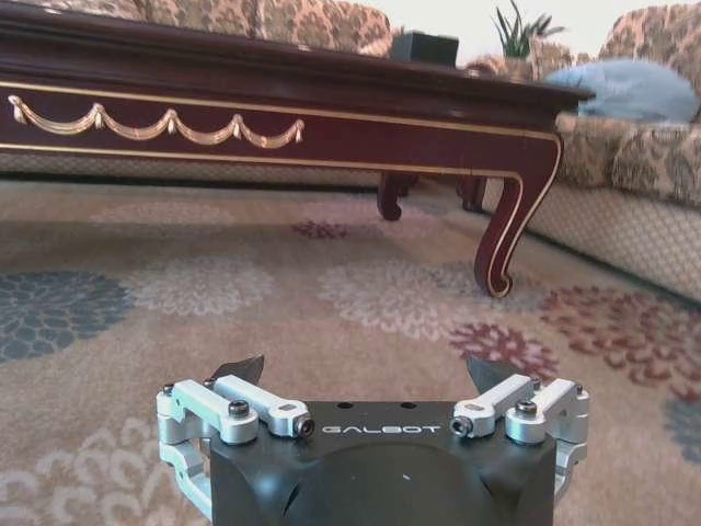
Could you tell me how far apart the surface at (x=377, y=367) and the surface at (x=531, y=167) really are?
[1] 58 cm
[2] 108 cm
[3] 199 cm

1

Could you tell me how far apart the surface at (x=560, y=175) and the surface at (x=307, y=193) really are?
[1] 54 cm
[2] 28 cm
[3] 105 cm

3

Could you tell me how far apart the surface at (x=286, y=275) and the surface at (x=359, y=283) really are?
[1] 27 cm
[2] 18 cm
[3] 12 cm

2

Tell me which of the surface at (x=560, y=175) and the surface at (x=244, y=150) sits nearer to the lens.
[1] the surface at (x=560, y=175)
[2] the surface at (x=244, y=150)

2

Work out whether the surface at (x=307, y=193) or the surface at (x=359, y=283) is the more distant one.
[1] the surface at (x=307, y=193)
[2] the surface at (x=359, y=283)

1

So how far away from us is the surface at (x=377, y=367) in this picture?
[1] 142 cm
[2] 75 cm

2

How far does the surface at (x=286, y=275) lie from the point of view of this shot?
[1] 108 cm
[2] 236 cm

1

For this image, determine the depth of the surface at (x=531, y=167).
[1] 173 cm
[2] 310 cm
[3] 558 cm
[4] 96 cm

4

